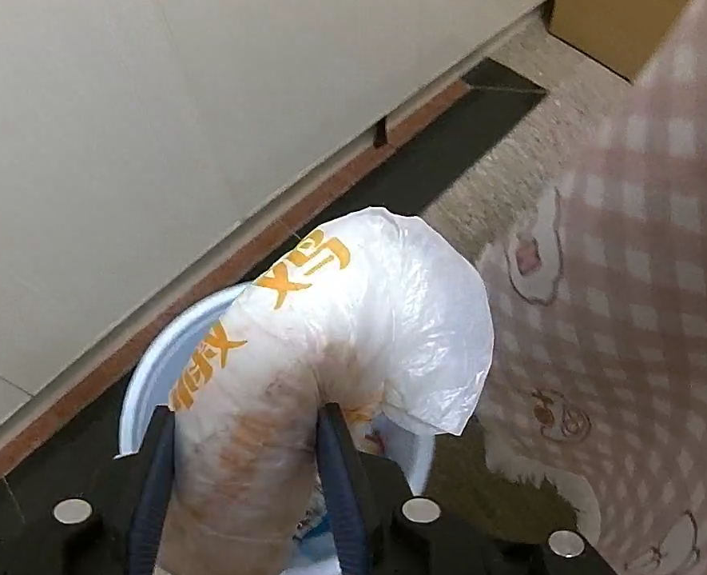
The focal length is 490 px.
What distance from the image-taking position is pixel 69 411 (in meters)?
0.615

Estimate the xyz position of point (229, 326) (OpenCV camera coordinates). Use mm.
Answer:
(-31, 10, 120)

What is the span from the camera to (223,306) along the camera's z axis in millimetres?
404

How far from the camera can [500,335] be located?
0.934 feet

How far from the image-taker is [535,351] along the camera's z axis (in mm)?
259

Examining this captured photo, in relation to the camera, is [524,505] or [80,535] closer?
[80,535]

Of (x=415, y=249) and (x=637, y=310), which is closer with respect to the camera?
(x=415, y=249)

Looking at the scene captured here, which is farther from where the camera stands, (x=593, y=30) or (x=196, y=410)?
(x=593, y=30)

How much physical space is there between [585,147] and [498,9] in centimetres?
78.8

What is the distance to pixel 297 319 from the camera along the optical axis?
0.117 meters

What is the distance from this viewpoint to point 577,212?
0.191m

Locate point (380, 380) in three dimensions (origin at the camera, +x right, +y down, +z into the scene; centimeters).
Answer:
(0.8, 2.5, 13.2)

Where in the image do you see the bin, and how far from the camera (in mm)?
(149,386), 381 mm

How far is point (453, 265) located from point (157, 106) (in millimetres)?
400

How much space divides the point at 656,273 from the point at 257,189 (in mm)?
553

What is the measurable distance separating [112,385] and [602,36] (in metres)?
1.171

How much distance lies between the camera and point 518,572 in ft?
0.229

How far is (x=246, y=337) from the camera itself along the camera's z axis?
0.380ft
